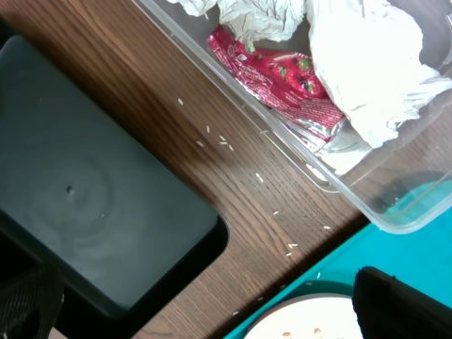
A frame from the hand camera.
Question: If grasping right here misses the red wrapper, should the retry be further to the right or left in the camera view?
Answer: right

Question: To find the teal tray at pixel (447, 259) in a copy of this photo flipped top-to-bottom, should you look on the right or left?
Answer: right

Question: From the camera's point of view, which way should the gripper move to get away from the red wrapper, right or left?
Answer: left

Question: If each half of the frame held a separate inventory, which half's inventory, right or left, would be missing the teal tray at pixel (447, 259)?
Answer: left

